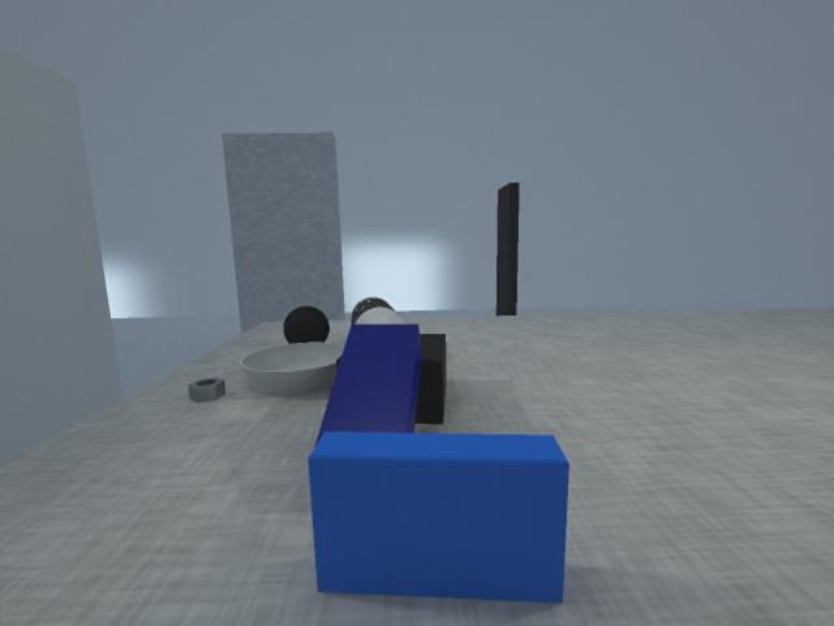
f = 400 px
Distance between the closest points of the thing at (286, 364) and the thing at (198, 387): 1.7 centimetres
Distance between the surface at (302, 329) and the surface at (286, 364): 6.5 centimetres
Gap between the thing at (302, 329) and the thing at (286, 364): 4.3 centimetres
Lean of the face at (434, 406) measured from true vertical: 0°
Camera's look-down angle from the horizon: 10°
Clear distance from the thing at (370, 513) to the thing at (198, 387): 23.3 centimetres
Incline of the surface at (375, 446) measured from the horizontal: 0°
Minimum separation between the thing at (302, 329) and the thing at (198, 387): 12.6 centimetres
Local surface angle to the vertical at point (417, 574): 0°
